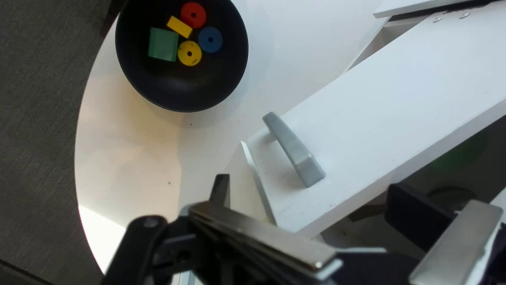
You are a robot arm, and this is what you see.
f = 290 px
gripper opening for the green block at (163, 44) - 3.8 centimeters
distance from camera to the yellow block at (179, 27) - 39.9 centimeters
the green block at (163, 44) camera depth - 40.2 centimeters
